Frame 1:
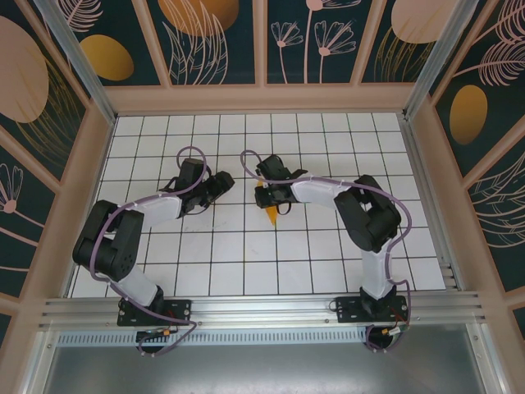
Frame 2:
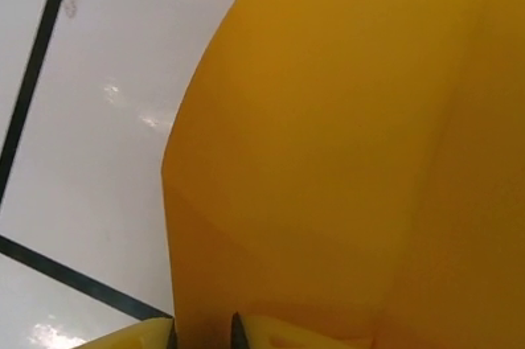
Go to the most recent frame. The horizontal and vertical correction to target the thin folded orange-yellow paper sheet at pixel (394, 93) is 3cm right and 4cm up.
